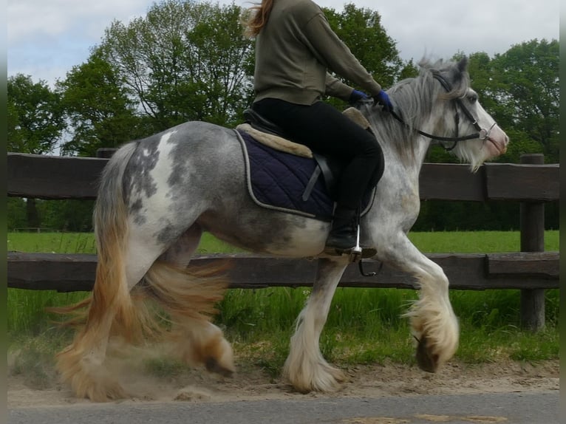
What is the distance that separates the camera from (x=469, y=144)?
5820mm

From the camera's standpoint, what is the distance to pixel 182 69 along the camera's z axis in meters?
47.4

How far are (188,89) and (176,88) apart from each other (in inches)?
36.4

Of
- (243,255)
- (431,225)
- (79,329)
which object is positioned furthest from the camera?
(431,225)

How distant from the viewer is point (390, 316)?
6.95 metres

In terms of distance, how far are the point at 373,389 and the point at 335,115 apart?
82.0 inches

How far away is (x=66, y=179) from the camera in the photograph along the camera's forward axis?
6074mm

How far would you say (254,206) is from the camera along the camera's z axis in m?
4.83

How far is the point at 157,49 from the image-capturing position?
47125 millimetres

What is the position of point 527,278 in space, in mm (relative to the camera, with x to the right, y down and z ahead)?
(2404, 658, 6918)

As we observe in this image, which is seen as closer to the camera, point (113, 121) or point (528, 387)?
point (528, 387)

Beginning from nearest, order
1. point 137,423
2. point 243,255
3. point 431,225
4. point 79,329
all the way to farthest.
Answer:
point 137,423, point 79,329, point 243,255, point 431,225

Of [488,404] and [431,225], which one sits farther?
[431,225]

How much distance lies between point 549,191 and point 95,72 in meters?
45.8

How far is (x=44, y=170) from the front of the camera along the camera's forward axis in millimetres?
5992

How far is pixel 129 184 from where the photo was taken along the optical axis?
474 centimetres

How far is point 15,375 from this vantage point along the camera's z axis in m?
5.35

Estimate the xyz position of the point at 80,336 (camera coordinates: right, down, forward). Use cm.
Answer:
(-136, 84, 473)

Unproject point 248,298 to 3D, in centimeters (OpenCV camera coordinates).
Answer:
(-33, 82, 673)

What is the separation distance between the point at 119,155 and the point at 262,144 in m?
0.99

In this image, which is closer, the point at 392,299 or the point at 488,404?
the point at 488,404

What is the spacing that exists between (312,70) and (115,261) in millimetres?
1927

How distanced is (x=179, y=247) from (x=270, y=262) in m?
1.46
